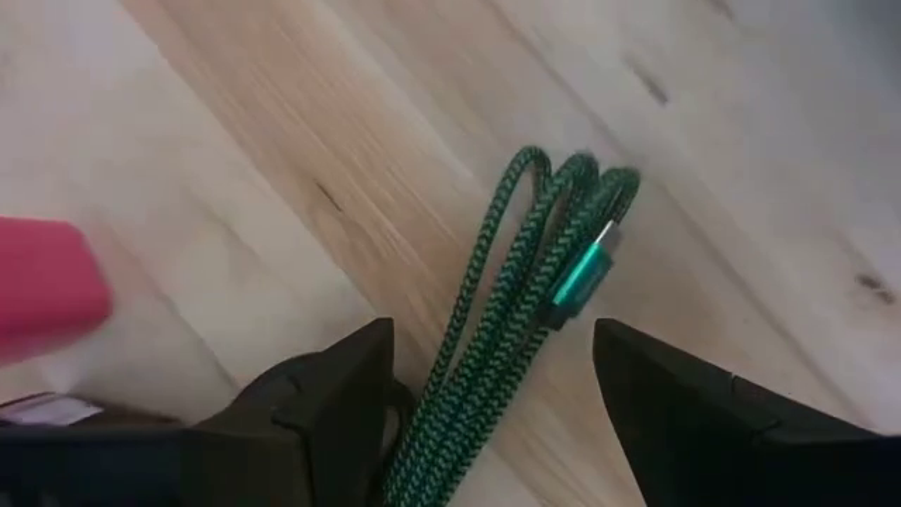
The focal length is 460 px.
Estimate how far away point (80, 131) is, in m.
0.130
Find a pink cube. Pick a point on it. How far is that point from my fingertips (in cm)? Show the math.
Where the fingertips would meet: pixel (496, 335), depth ≈ 10.9 cm
Pink cube: pixel (54, 290), depth ≈ 11.4 cm
Ahead = object depth - fingertip depth = 11.4 - 10.9 = 0.5 cm
Right of the fingertips ≈ -11.1 cm
Down from the fingertips ≈ -1.0 cm
Total distance = √(ahead² + right² + down²) = √(0.5² + (-11.1)² + (-1.0)²) = 11.2 cm
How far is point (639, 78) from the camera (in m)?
0.118
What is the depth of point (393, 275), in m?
0.124
